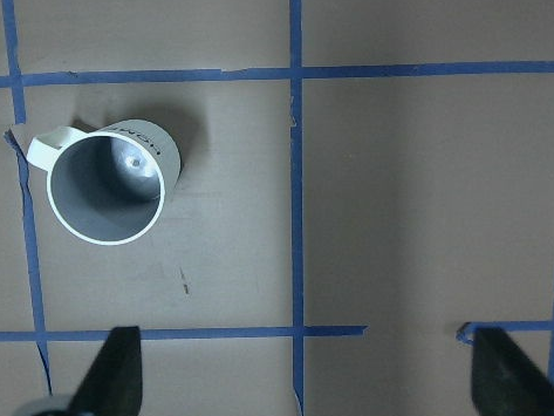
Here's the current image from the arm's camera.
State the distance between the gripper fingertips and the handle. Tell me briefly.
Close to 29.6 cm.

